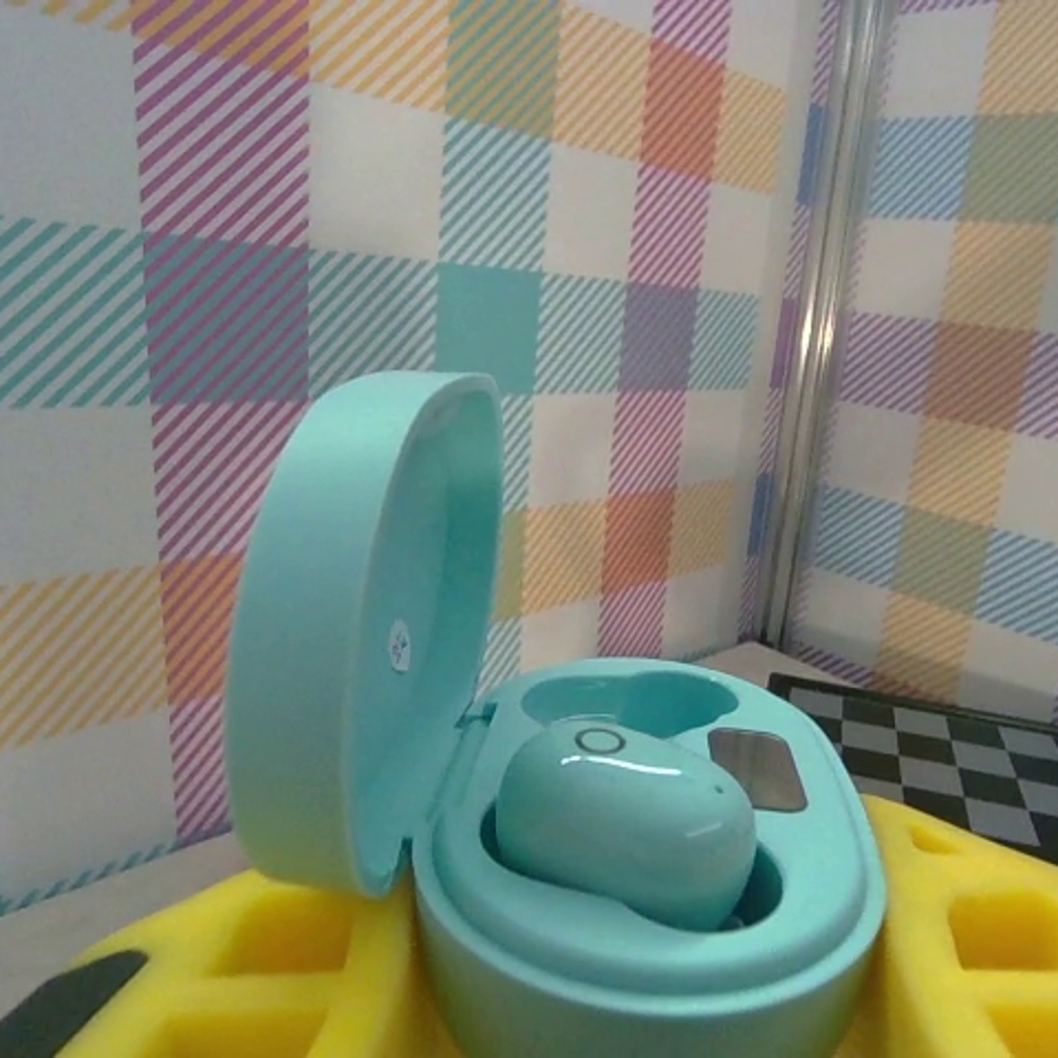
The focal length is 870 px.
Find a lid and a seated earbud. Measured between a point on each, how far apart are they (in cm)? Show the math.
Lid: at (362, 611), depth: about 5.3 cm
Seated earbud: at (618, 814), depth: about 6.3 cm
Gap in the image plane: about 2.2 cm
Depth gap = 6.3 - 5.3 = 1.0 cm
Straight-line distance = sqrt(gap in the image plane^2 + depth gap^2) = sqrt(2.2^2 + 1.0^2) = 2.4 cm
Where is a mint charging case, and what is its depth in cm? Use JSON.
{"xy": [342, 721], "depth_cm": 5.4}
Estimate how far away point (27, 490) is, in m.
0.421
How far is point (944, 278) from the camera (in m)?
0.788
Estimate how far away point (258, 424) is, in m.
0.498
